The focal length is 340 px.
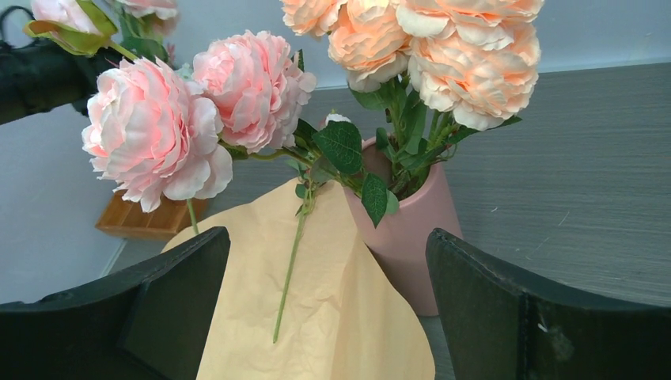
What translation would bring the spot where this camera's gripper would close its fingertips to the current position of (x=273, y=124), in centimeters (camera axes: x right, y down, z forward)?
(-3.0, -5.7, 4.3)

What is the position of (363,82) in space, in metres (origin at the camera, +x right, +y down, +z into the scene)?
(0.023, -0.081, 0.247)

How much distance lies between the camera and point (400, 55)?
22.3cm

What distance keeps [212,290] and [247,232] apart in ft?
1.843

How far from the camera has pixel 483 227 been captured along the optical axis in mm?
523

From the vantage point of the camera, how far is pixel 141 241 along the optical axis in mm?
777

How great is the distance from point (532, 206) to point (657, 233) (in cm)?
14.5

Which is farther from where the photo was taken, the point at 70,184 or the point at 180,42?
the point at 180,42

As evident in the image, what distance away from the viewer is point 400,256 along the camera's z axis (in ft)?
1.102

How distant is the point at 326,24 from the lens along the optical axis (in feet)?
0.768

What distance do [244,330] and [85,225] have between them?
50.6 centimetres

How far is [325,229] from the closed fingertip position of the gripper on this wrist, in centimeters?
47.1

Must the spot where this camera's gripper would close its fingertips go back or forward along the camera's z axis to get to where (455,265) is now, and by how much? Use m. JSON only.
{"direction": "back", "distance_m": 0.034}

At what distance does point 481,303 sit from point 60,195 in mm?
901

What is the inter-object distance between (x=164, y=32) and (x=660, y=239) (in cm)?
69.0

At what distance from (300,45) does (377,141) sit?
55.3 cm

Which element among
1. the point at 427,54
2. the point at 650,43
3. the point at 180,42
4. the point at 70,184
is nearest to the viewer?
the point at 427,54

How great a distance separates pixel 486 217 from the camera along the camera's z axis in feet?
1.743

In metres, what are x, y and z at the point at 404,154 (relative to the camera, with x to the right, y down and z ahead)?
(0.066, -0.036, 0.307)

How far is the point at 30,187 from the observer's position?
68.8cm

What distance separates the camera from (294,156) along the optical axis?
245mm

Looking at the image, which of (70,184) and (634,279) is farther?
(70,184)

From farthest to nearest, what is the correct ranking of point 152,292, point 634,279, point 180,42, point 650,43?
point 180,42
point 650,43
point 634,279
point 152,292

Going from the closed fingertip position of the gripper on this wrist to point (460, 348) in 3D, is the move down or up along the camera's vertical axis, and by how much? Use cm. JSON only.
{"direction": "down", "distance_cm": 3.2}

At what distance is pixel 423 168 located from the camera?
0.948ft

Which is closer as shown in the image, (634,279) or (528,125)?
(634,279)

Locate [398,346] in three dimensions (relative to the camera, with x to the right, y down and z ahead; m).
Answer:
(0.057, 0.130, 0.292)
